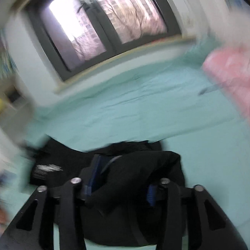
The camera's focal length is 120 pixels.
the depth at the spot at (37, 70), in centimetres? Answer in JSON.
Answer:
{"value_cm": 91.7}
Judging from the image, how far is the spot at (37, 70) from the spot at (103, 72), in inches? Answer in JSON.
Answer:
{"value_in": 29.1}
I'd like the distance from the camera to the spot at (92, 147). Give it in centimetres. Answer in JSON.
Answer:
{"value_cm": 55.6}
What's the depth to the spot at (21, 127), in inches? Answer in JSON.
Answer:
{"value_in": 38.0}
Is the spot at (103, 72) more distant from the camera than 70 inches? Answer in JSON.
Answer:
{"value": false}
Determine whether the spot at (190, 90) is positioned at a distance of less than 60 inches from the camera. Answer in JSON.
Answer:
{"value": true}
